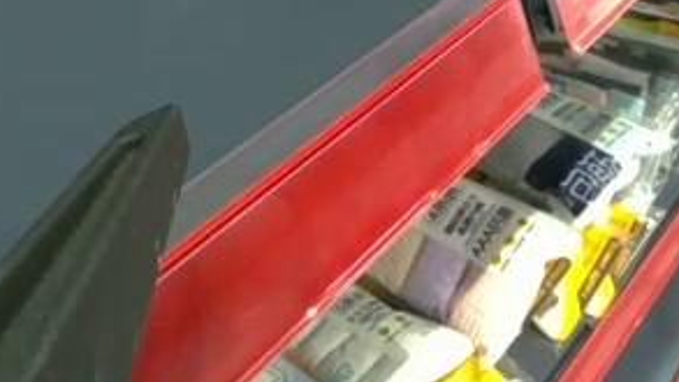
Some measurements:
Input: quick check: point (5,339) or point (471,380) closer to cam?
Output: point (5,339)
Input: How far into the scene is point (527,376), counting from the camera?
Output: 23.5 inches
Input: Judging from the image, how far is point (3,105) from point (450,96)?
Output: 5.0 inches
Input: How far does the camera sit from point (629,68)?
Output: 30.4 inches
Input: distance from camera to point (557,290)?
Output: 24.5 inches
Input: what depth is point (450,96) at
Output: 9.1 inches
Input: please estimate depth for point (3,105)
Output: 8.8 inches
